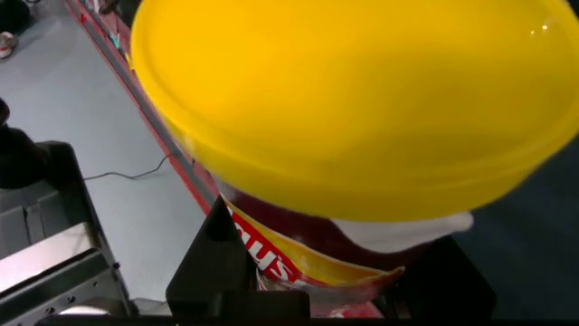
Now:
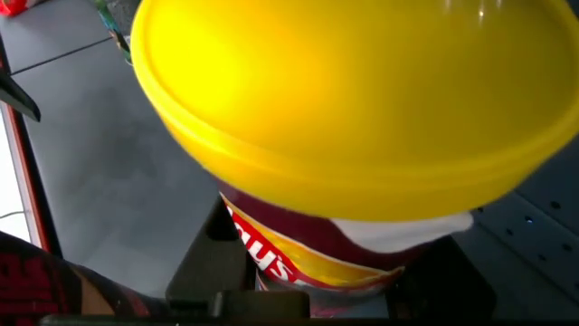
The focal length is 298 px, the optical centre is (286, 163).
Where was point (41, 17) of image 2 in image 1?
out of view
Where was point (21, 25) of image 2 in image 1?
out of view
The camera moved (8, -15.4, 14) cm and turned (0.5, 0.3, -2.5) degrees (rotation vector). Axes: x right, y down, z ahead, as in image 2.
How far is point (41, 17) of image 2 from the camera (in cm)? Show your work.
Same point in image 1: out of view, so can't triangulate
Depth by eye ≈ 47.8 cm
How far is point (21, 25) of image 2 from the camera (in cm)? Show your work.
Same point in image 1: out of view, so can't triangulate
Depth by eye ≈ 46.2 cm
